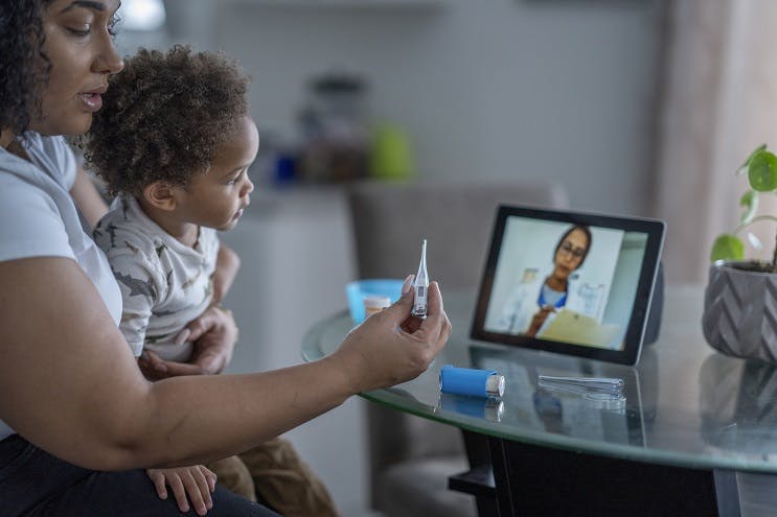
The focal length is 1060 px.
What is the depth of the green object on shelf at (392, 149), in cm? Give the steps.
Edges: (392, 125), (392, 180)
Actual size: about 16.9 cm
Size in the image = 180 - 125 = 55 px
Distance from the camera = focal length * actual size / size in the image = 1060 * 16.9 / 55 = 325.7 cm
